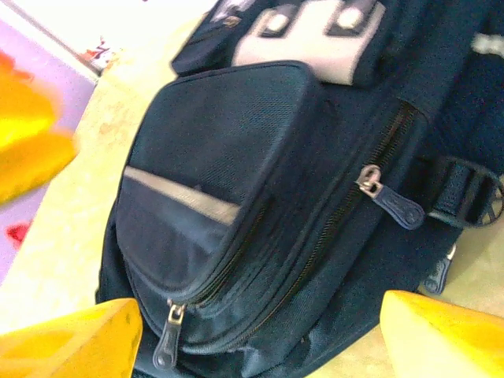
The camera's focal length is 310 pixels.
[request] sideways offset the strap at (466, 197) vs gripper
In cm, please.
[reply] 10.6 cm right
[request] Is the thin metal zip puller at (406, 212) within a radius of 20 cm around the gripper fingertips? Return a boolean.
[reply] true
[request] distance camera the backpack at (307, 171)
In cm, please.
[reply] 15.9 cm
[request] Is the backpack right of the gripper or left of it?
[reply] right
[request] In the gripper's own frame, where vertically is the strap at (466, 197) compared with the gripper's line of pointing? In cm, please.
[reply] 0.4 cm up
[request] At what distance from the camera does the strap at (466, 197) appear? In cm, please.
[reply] 15.5 cm
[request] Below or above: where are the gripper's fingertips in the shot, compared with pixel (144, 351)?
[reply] above
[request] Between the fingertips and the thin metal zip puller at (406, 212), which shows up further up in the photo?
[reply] the thin metal zip puller at (406, 212)
